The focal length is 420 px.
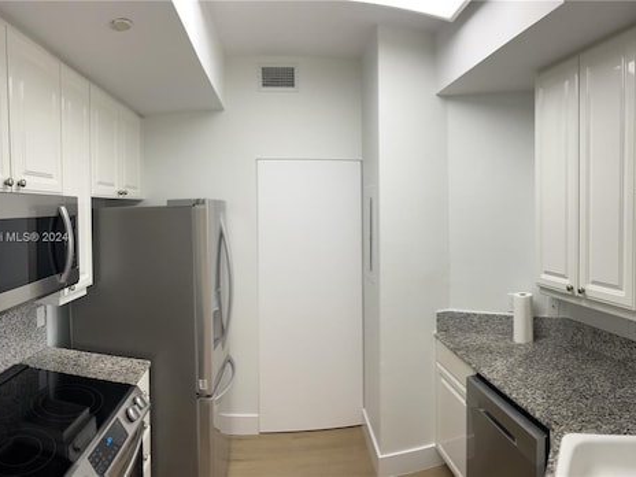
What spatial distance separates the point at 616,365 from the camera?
1.89m

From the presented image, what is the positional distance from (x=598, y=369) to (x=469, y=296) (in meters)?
0.81

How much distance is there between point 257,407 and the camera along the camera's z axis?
304 cm

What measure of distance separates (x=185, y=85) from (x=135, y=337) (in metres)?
1.38

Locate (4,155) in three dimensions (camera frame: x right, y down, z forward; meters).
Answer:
(-1.05, -0.28, 1.43)

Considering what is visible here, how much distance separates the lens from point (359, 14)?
2313mm

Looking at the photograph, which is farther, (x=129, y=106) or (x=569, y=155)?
(x=129, y=106)

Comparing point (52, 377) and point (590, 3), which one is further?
point (52, 377)

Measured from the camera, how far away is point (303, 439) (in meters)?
2.95

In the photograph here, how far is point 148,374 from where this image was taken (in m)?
2.10

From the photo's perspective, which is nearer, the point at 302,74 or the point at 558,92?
the point at 558,92

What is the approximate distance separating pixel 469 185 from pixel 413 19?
3.31 feet

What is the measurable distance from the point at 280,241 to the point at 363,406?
135 centimetres

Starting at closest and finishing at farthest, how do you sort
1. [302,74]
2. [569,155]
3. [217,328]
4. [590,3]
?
[590,3], [569,155], [217,328], [302,74]

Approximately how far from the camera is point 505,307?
8.32 feet

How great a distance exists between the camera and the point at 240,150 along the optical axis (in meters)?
2.98

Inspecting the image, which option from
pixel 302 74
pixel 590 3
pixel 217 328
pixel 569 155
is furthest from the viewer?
pixel 302 74

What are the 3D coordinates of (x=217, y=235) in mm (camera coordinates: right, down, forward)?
(-563, -20, 2368)

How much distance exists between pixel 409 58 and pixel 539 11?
94 cm

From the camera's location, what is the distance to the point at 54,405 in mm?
1618

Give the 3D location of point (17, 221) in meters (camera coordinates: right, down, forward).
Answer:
(-0.94, -0.05, 1.35)

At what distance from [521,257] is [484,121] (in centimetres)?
86

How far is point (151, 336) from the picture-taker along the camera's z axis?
2149mm
